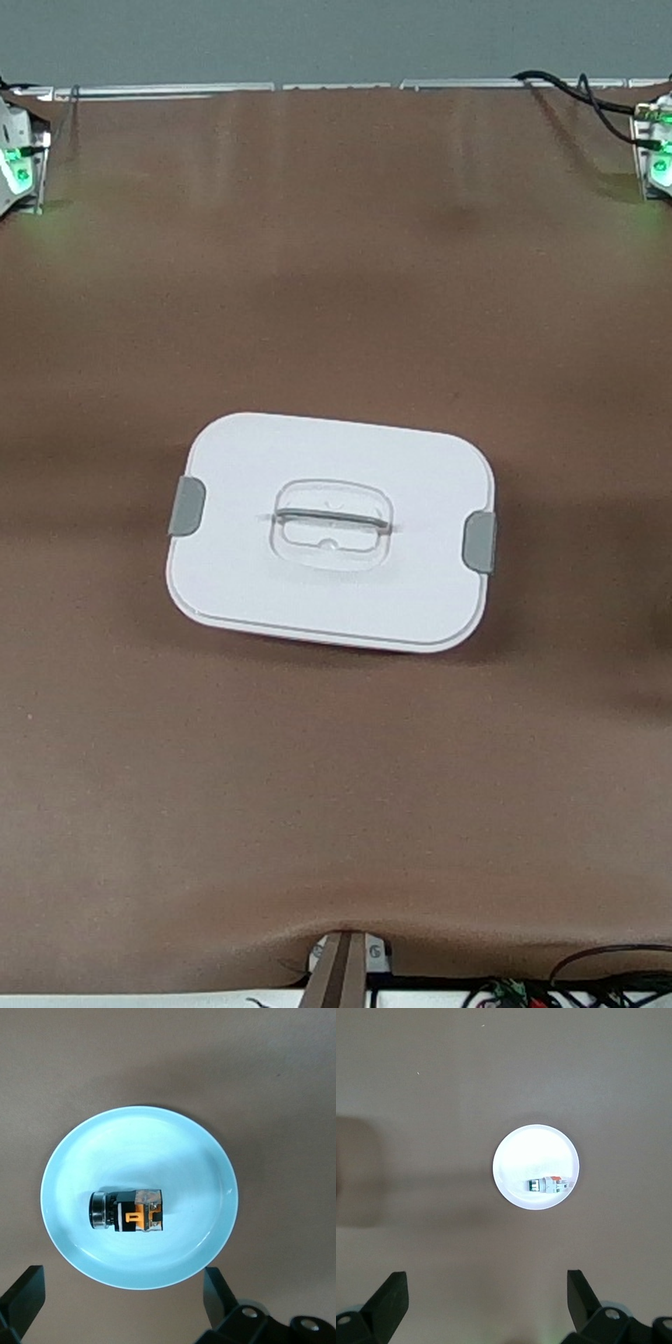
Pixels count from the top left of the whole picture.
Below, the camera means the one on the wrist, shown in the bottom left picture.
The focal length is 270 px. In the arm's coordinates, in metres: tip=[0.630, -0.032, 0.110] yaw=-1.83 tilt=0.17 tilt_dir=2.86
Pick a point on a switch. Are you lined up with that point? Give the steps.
Switch: at (128, 1211)
Going straight down, the gripper lands at: (129, 1225)
Offset right in the picture ≈ -0.002 m
Offset up in the picture ≈ 0.014 m
Picture right, in the arm's axes = (cos(yaw), sin(yaw)) = (cos(-1.83), sin(-1.83)) = (-0.256, -0.967)
Picture up, in the arm's axes = (-sin(yaw), cos(yaw)) = (0.967, -0.256)
Move = offset right × picture right + offset up × picture up = -0.002 × (-0.256, -0.967) + 0.014 × (0.967, -0.256) = (0.014, -0.002) m
Goal = tip + move = (0.630, -0.032) + (0.014, -0.002) = (0.644, -0.034) m
Length of the move = √(0.014² + (-0.002)²) = 0.014 m
Lined up (within 0.02 m)? 0.014 < 0.02, so yes
